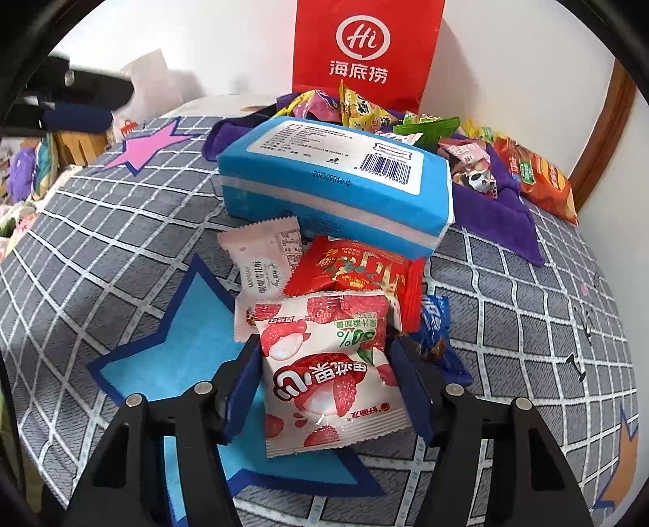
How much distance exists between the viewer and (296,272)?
0.14 metres

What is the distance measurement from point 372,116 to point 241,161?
17.1 centimetres

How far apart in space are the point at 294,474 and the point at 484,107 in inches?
24.69

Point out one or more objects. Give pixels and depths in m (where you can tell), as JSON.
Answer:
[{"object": "white lychee candy packet", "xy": [329, 377], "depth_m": 0.099}, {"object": "red packet", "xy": [357, 272], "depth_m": 0.130}, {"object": "blue star", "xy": [183, 357], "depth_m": 0.112}, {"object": "pale pink packet", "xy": [264, 256], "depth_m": 0.141}, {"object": "orange chip bag", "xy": [540, 178]}]

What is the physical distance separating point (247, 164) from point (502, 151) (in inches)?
15.10

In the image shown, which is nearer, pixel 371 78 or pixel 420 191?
pixel 420 191

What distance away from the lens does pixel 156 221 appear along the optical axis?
6.79 inches

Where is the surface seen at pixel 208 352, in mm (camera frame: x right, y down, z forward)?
(-64, 40, 117)

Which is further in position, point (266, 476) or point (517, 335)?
point (517, 335)

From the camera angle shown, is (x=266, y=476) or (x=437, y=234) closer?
(x=266, y=476)

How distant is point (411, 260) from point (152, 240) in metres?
0.19

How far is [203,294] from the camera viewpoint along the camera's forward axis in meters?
0.14

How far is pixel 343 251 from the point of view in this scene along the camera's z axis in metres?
0.14

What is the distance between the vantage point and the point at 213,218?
0.18 m

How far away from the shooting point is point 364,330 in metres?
0.11

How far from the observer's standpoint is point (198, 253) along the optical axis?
6.22 inches

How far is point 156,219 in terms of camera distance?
6.86 inches

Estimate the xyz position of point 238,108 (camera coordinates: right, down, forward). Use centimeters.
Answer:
(-17.4, -32.0, 37.5)
